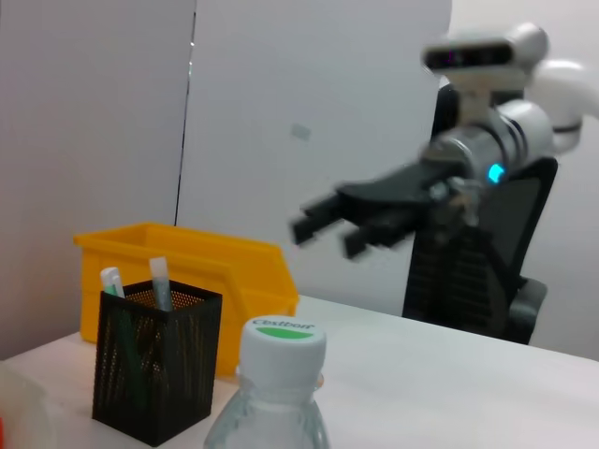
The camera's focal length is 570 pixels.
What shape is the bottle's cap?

Round, like a short cylinder

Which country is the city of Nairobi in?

Kenya

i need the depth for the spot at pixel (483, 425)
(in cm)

54.8 cm

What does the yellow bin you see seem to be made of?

Plastic

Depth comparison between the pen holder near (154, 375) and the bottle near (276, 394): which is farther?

the pen holder

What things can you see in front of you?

I can see a bottle, a pen holder with pens, a yellow bin, a robot arm and a black chair on or around a white table.

